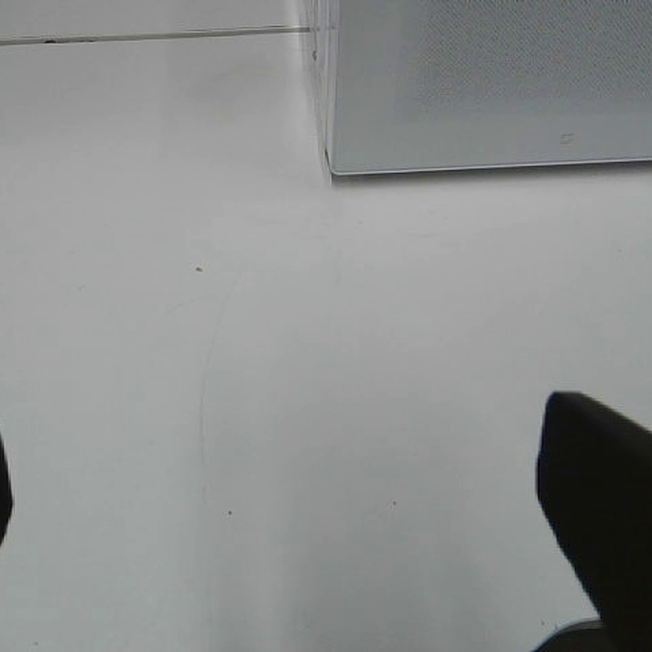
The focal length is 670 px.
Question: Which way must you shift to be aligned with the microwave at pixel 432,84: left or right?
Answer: right

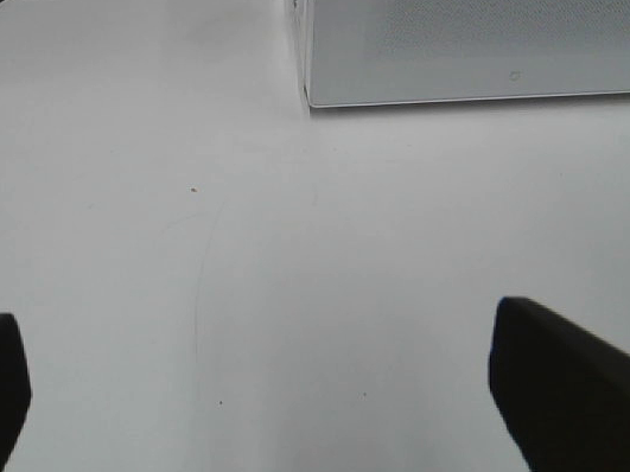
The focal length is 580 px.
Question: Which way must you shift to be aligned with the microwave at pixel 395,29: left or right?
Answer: right

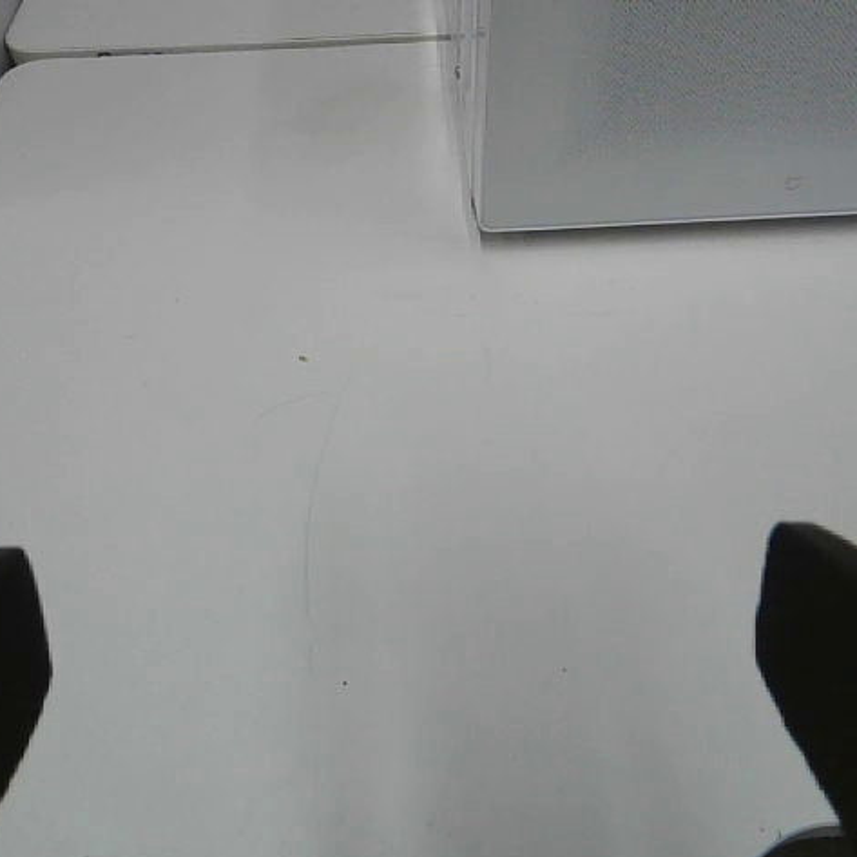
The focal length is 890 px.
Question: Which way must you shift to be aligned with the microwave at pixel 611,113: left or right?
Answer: right

